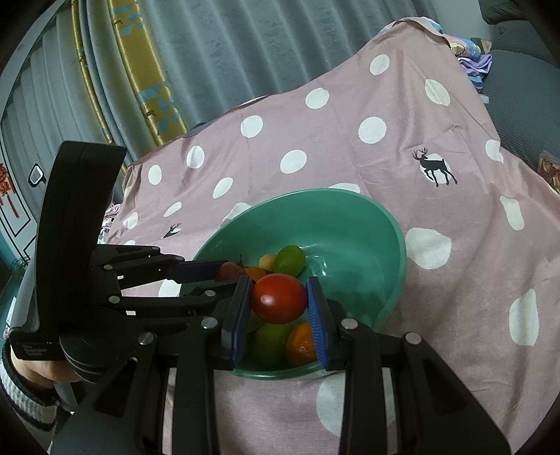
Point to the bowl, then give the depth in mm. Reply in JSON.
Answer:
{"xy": [350, 230], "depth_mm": 230}

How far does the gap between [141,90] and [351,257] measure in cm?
119.4

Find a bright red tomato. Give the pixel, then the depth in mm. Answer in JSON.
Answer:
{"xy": [278, 298], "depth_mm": 103}

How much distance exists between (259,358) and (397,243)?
0.474 feet

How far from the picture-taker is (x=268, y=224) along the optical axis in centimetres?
26.9

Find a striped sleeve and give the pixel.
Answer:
[25,389]

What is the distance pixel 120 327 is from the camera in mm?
71

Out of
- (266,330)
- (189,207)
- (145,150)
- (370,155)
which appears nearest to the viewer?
(266,330)

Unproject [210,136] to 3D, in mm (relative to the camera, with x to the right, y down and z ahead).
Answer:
(-216, -281, 585)

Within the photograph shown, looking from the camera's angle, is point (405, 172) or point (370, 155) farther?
point (370, 155)

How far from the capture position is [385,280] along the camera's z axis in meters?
0.182

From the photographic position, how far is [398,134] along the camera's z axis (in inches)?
14.33

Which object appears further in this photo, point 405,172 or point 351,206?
point 405,172

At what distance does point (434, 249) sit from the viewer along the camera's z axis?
208 mm

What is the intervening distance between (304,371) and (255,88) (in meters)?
1.040

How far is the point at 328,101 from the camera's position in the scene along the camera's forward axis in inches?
18.45

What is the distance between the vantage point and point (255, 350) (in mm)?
162

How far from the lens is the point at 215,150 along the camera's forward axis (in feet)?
1.933

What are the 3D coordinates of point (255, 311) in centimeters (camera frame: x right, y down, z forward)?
(-1.4, 4.4, 10.7)

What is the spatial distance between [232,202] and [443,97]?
0.538 metres
